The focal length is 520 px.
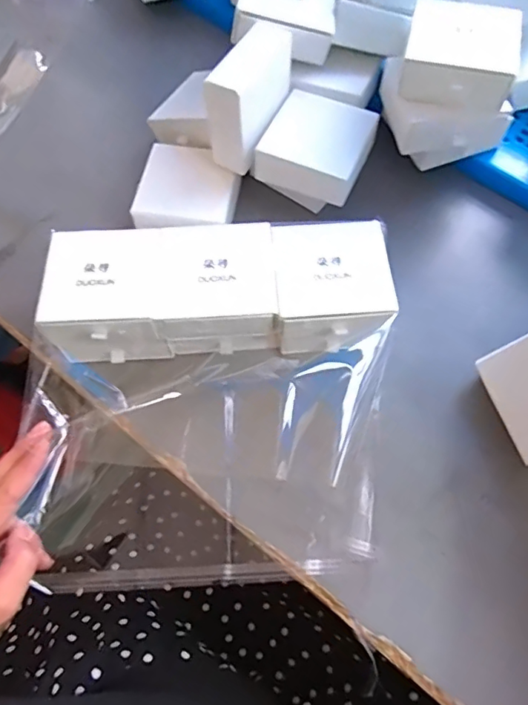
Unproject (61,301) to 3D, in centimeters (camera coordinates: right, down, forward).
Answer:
(-16.0, -4.0, 40.6)

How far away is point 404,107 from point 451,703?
0.476 metres

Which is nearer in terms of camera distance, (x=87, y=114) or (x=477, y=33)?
(x=477, y=33)

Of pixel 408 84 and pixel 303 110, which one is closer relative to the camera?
pixel 408 84

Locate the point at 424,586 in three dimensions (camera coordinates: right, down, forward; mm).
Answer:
(121, 177, 389)

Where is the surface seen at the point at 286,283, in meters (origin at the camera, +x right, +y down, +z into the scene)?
(0.018, -0.055, 0.410)

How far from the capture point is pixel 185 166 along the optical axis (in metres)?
0.517

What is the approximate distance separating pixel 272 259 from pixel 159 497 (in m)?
0.348

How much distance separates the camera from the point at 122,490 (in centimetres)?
63.4

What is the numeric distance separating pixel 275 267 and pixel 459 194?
0.253 metres

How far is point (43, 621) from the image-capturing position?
0.502 meters

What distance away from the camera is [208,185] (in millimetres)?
510

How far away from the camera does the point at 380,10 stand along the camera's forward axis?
50.5 centimetres

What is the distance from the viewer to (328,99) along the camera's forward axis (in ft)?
1.661

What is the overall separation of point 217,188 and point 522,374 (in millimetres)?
324

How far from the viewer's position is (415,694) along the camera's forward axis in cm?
47.6

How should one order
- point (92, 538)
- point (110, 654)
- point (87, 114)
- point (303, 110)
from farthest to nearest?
point (87, 114)
point (92, 538)
point (303, 110)
point (110, 654)

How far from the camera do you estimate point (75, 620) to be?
474mm

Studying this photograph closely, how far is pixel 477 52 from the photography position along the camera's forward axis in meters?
0.441

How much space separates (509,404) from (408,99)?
27.9 centimetres

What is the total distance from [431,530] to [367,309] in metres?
0.180

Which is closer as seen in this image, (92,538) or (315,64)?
(315,64)

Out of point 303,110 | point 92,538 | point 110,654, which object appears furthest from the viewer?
point 92,538
